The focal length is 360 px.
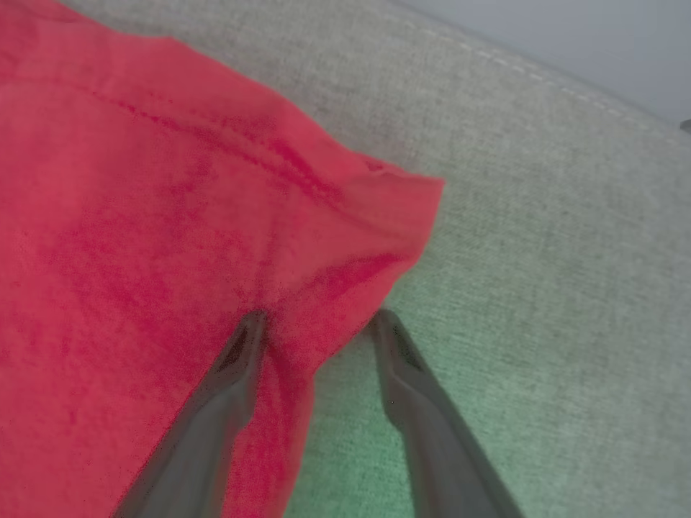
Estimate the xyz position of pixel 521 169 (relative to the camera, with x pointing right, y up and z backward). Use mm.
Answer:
(60, 31, -130)

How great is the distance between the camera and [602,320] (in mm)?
133

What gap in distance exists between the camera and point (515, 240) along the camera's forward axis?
0.13 metres

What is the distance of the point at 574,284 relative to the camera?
133 millimetres

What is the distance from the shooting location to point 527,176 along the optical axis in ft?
0.43

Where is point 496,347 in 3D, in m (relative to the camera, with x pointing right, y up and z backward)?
(0.050, -0.030, -0.125)

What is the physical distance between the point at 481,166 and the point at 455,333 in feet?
0.19

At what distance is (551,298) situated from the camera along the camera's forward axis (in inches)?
5.17

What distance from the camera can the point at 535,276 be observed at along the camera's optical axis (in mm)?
131

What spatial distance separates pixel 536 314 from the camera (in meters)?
0.13

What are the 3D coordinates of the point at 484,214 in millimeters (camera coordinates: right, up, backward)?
(47, 15, -128)

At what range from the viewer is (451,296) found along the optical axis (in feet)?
0.41

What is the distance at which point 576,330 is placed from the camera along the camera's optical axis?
133mm
